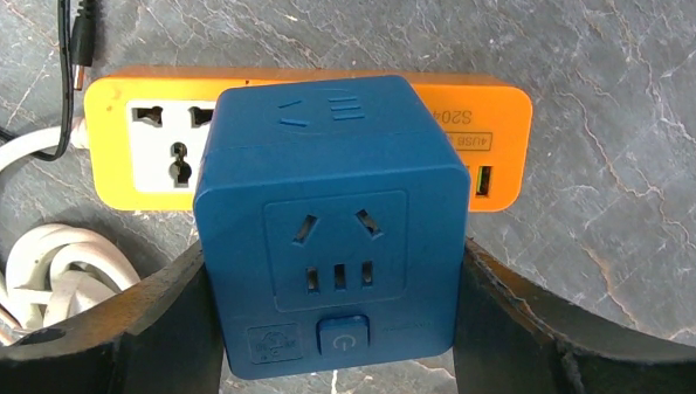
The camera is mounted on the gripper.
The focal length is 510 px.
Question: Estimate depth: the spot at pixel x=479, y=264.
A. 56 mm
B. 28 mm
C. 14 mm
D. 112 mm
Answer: D

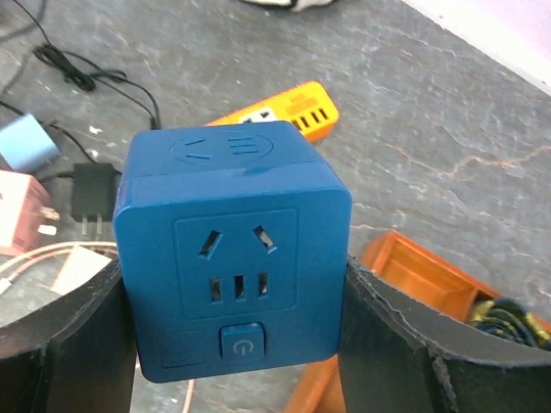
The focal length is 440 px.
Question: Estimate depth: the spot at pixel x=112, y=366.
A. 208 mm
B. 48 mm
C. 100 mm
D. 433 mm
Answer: C

